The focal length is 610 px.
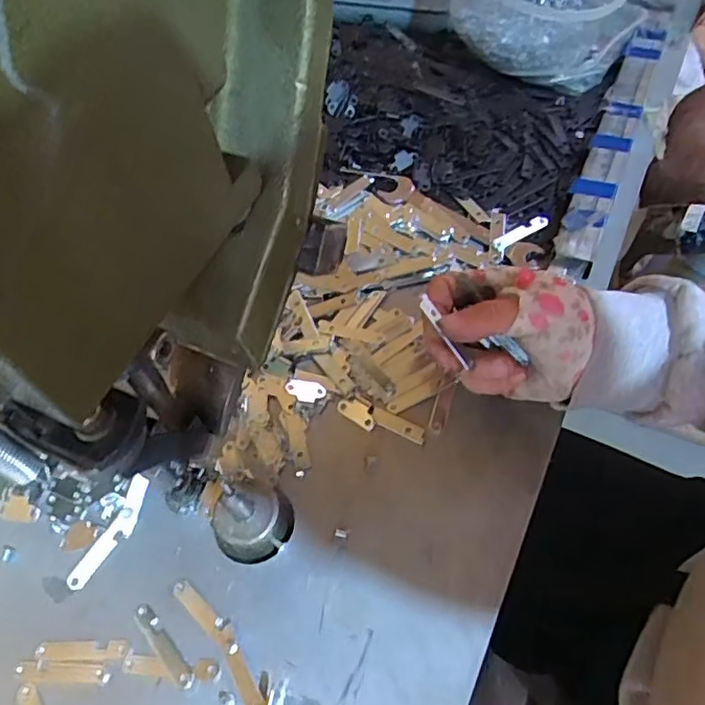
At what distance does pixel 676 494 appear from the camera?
0.547 meters

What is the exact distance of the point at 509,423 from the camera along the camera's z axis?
39.0 cm

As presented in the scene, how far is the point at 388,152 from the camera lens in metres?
0.532

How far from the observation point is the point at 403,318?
1.449 feet

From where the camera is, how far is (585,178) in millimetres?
473

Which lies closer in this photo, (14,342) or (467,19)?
(14,342)

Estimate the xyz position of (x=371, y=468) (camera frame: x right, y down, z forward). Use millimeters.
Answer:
(12, 72, 381)

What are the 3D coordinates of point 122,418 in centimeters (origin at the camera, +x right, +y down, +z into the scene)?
(-7.0, 2.0, 18.7)

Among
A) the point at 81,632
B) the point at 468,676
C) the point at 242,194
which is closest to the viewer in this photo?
the point at 242,194

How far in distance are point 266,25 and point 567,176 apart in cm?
36.8

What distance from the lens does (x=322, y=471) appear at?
0.387m

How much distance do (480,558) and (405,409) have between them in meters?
0.104

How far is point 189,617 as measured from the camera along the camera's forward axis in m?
0.347

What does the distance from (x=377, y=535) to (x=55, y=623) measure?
0.192m

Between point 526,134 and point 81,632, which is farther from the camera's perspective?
point 526,134

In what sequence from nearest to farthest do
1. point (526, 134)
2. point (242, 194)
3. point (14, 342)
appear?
point (14, 342) → point (242, 194) → point (526, 134)

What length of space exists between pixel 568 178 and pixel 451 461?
0.868 feet

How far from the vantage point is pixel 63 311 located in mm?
142

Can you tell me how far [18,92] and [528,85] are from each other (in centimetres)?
53.5

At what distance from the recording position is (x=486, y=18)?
566 mm

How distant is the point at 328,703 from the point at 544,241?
344 mm

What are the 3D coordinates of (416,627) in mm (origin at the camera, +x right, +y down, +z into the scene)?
(35, 148, 331)

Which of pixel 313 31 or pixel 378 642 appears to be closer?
pixel 313 31
